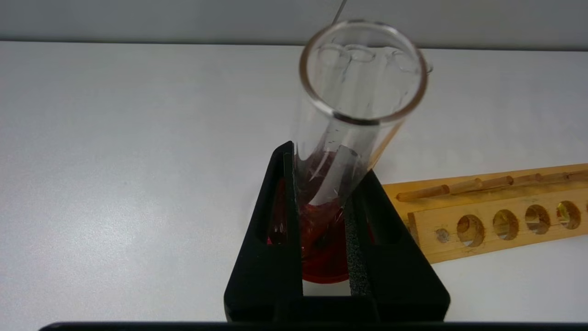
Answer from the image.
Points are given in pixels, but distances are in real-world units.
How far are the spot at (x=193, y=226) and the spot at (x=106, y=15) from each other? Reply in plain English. Approximately 194 mm.
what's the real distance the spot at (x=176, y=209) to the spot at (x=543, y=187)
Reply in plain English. Around 301 mm, point to point.
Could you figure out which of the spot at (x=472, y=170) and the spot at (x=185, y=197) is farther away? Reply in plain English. The spot at (x=472, y=170) is the more distant one.
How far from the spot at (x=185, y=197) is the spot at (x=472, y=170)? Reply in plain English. Around 298 mm.
